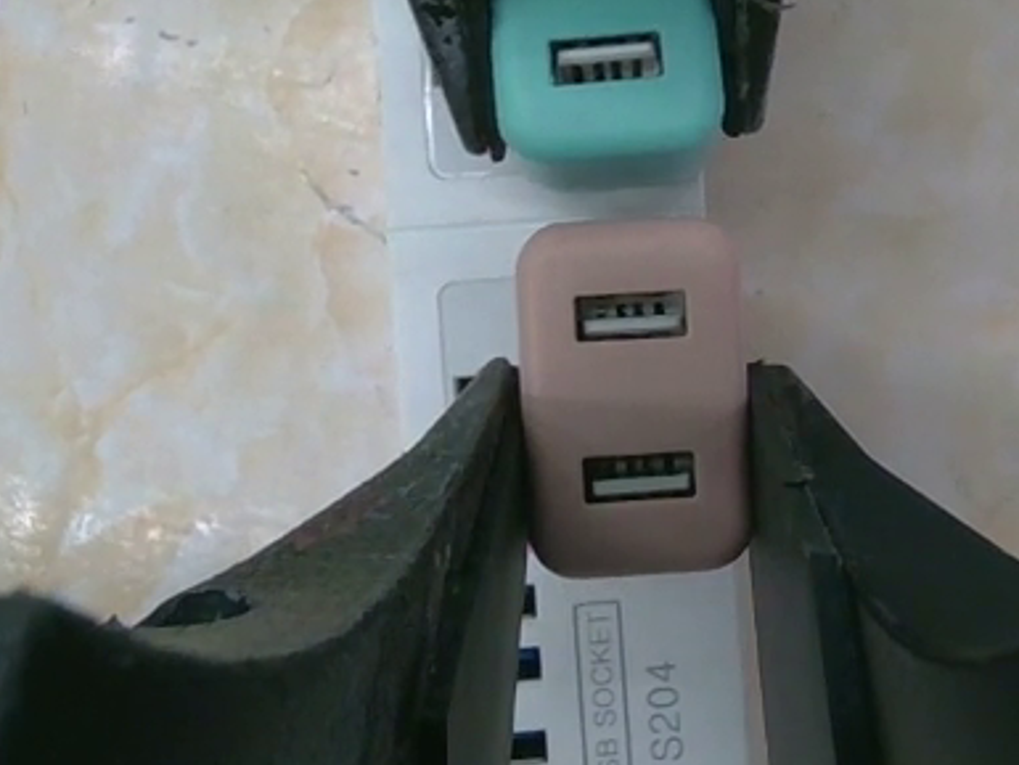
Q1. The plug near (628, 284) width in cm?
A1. 2.5

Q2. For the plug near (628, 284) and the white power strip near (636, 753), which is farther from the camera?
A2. white power strip

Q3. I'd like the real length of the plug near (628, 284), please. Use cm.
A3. 3.9

